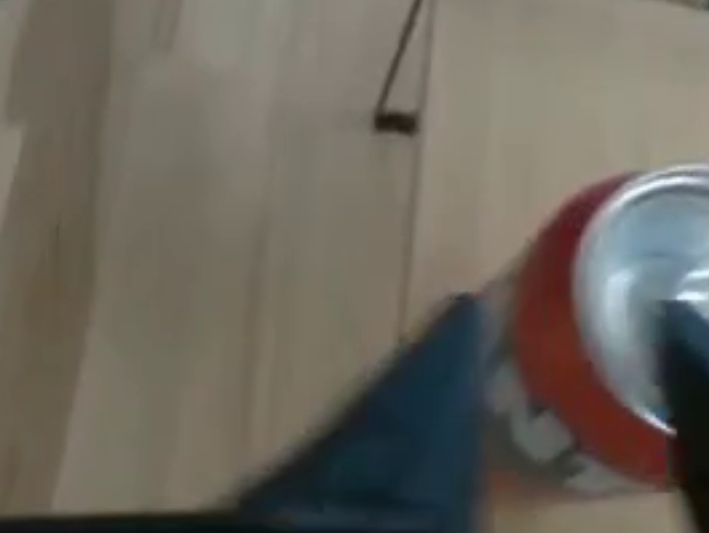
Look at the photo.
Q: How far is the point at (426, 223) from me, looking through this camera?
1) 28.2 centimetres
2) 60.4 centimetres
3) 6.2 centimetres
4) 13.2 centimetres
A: 1
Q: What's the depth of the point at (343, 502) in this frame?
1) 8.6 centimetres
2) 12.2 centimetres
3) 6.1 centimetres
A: 3
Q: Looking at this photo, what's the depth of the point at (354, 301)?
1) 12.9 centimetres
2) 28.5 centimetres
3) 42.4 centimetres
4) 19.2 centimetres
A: 3
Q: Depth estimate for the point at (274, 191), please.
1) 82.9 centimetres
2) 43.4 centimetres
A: 2
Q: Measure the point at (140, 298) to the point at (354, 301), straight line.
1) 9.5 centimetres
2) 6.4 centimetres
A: 1
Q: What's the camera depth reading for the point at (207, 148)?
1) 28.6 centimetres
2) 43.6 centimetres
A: 2
